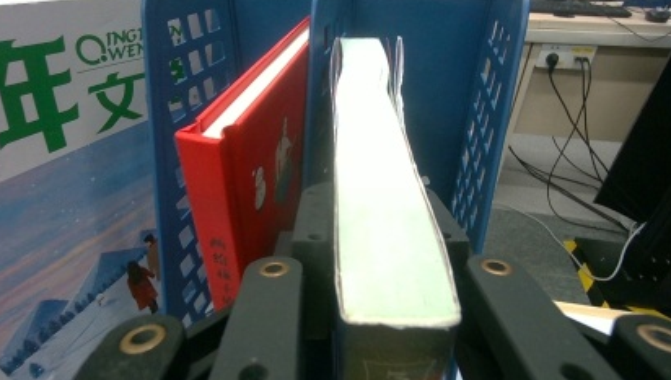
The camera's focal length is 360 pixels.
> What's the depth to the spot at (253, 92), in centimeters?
Approximately 10.2 cm
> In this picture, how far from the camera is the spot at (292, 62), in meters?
Approximately 0.128 m
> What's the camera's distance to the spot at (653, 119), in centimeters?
Approximately 103.9 cm
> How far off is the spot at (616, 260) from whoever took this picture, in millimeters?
Approximately 1259 mm
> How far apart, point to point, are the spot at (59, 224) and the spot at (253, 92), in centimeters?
Approximately 16.8 cm
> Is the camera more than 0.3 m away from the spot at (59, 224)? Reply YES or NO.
NO
